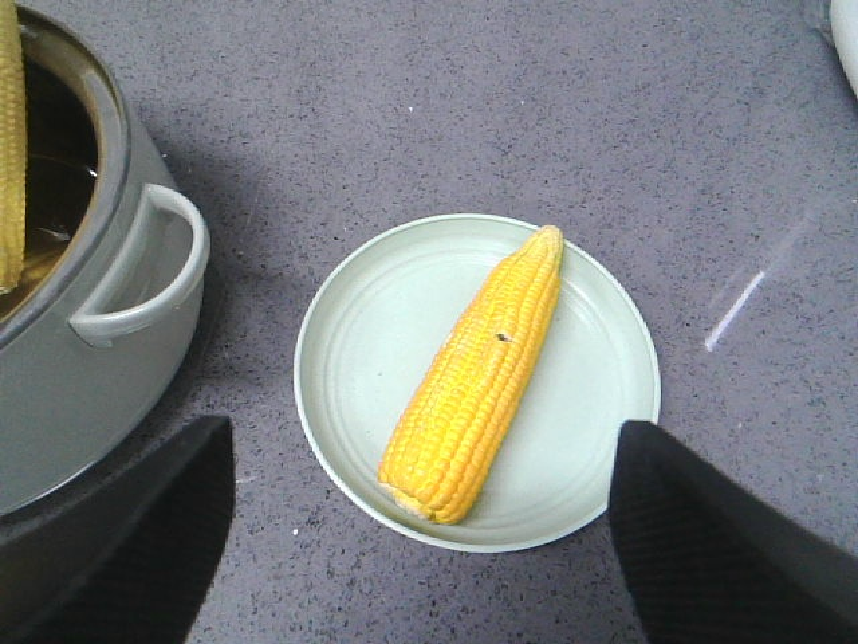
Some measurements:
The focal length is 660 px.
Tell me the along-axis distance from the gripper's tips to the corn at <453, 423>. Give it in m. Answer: 0.173 metres
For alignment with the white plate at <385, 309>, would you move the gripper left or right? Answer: left
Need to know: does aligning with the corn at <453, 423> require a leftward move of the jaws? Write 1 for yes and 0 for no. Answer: 0
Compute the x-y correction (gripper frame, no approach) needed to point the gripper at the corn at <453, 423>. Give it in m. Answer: right 0.014 metres / down 0.097 metres
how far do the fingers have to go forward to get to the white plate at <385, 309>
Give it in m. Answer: 0.264 metres
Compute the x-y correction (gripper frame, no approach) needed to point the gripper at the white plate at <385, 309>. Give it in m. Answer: left 0.023 metres / down 0.075 metres
